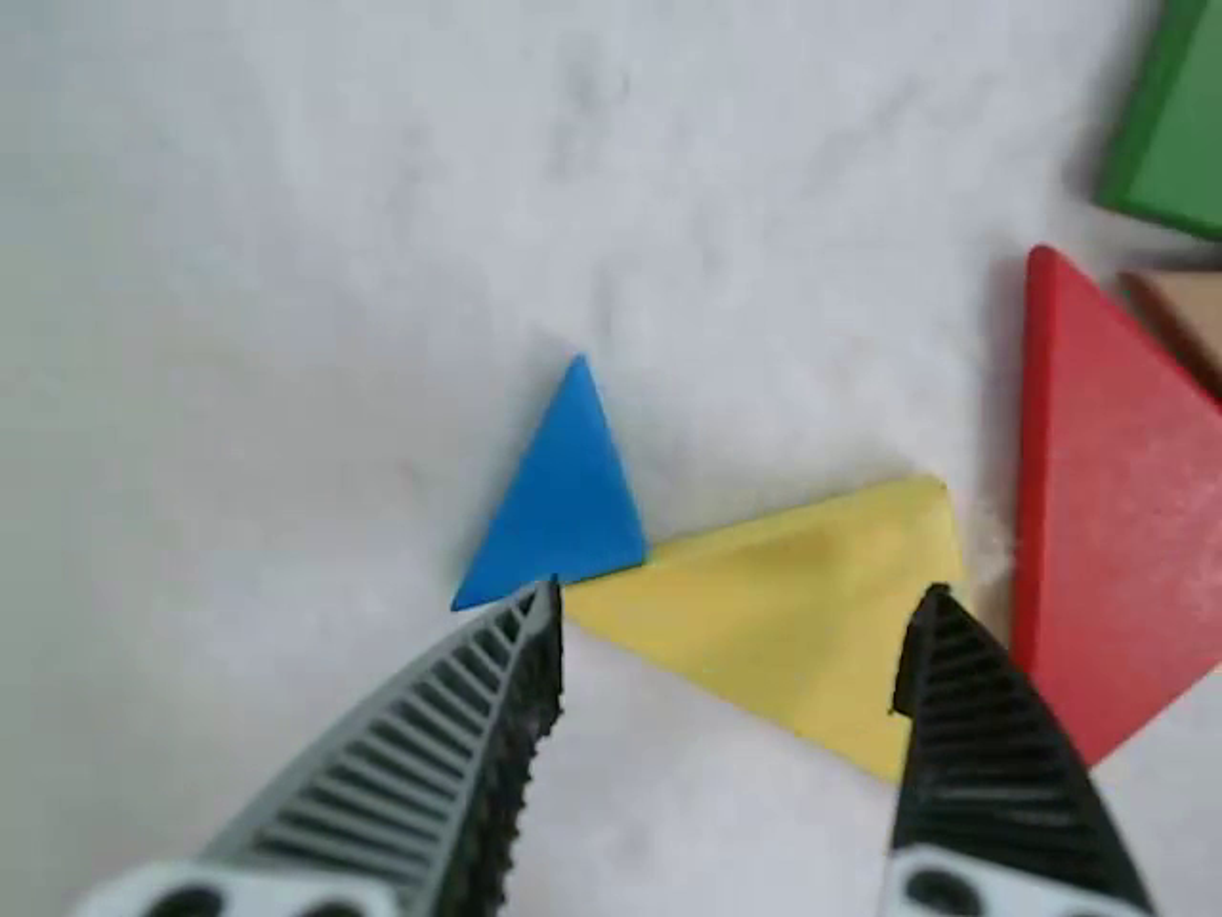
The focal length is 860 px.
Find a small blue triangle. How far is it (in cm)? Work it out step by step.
Position in the image: (560, 497)
Edges: (510, 478), (645, 546)
Apparent size = √((645 - 510)² + (546 - 478)²) = 151 px
True size ≈ 2.4 cm
Distance from the camera = focal length · true size / apparent size = 860 · 2.4 / 151 = 13.7 cm
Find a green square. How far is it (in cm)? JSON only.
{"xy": [1169, 115], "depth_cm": 11.4}
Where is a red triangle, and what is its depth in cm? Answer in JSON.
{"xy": [1117, 556], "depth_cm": 13.2}
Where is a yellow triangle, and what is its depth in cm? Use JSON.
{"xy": [791, 583], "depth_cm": 13.8}
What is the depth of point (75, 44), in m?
0.127
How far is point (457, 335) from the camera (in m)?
0.136
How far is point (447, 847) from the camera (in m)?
0.078
